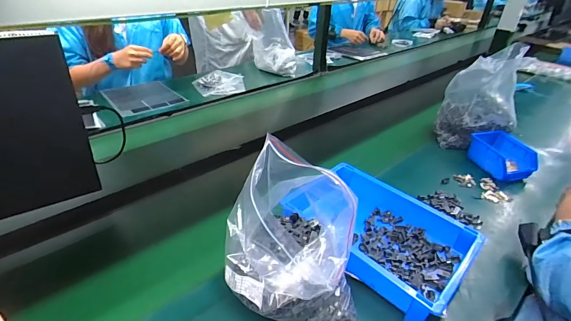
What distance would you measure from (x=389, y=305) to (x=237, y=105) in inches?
38.10

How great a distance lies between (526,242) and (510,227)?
86 millimetres

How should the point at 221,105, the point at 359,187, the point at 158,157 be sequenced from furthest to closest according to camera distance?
1. the point at 221,105
2. the point at 158,157
3. the point at 359,187

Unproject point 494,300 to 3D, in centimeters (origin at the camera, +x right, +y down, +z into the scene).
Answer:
(32.9, 22.0, 52.0)

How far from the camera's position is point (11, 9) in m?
0.24

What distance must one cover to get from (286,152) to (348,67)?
1.45m

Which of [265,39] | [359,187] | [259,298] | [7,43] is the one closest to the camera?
[259,298]

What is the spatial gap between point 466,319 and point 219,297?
1.297 ft

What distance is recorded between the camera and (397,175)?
846 mm

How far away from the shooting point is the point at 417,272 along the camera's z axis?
55.7 centimetres

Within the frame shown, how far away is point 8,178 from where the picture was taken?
0.54 meters

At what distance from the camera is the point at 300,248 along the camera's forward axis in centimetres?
48.5

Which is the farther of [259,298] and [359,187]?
[359,187]

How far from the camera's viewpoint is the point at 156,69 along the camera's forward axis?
1406 mm

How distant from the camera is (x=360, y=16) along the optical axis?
2173mm

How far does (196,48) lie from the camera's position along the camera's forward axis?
71.87 inches

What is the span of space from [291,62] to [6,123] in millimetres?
1125

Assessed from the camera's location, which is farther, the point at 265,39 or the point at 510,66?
the point at 265,39

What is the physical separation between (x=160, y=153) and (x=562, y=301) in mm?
1017

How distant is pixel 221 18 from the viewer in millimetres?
1118

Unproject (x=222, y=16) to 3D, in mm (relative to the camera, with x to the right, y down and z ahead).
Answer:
(-212, -485, 1109)

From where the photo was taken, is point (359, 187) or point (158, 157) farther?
point (158, 157)

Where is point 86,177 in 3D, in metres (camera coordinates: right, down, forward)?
(-0.396, 0.034, 0.654)
